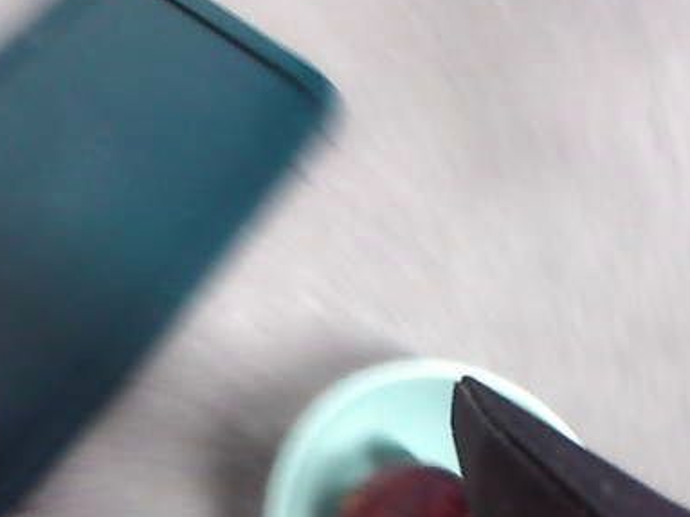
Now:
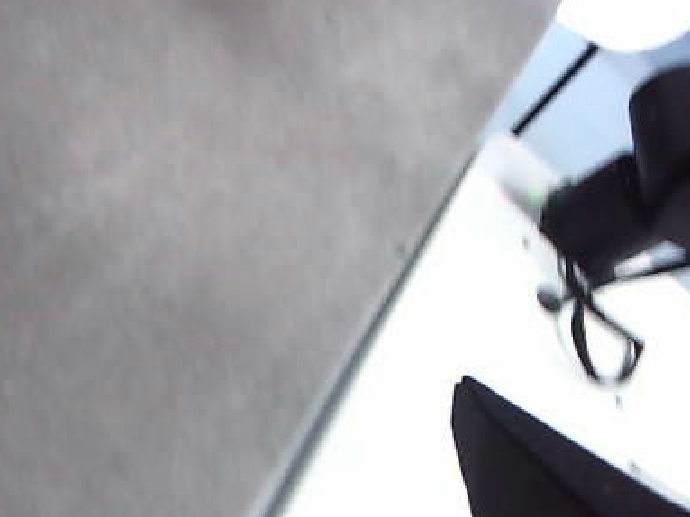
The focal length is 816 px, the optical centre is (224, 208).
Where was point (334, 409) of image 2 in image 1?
out of view
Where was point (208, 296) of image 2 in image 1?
out of view
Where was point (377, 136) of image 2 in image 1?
out of view
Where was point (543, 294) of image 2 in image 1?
out of view
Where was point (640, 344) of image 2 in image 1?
out of view
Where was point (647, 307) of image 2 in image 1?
out of view
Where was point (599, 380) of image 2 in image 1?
out of view
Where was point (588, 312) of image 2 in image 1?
out of view
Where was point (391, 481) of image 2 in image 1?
out of view
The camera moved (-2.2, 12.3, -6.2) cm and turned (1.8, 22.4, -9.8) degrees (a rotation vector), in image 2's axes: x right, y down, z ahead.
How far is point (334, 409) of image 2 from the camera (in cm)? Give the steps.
Same point in image 1: out of view, so can't triangulate
Depth by eye ≈ 39.9 cm
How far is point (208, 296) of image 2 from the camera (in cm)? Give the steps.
Same point in image 1: out of view, so can't triangulate
Depth by eye ≈ 39.3 cm
